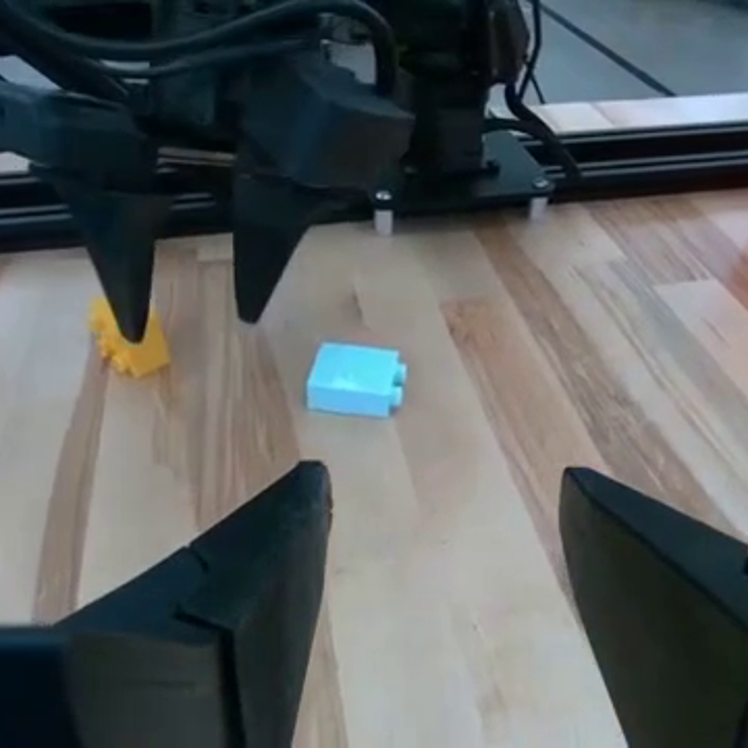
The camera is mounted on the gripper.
How much is the width of the light-blue block near 356,375? Answer in cm. No need to be exact. Leave out the unit.
4
Estimate the real-world distance between the yellow block near 140,360 and the light-blue block near 356,375. Answer in cm. No need to be exact. Leave out the unit.
11
Distance of the yellow block near 140,360 from the lens? Answer in cm. No need to be exact. Leave out the unit.
33
